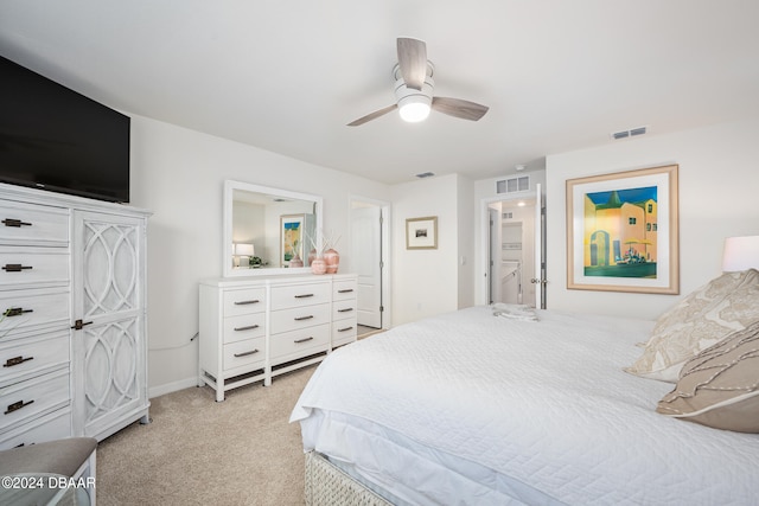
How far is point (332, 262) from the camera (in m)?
3.698
